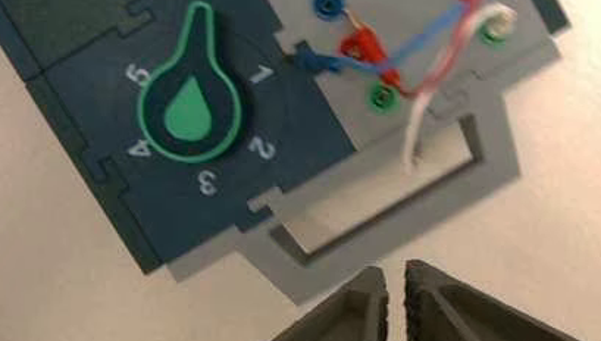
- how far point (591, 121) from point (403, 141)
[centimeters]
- Best guess: 14.5 centimeters.
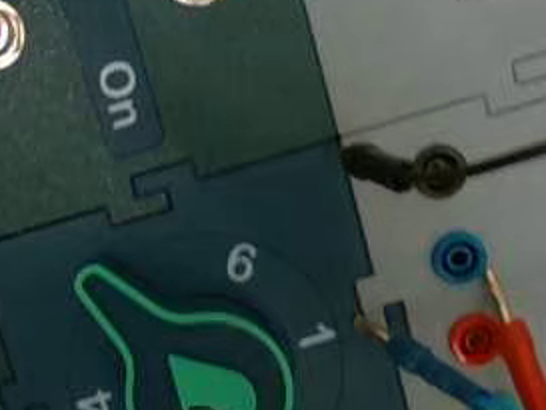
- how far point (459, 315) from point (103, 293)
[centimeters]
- Best guess: 9.4 centimeters.
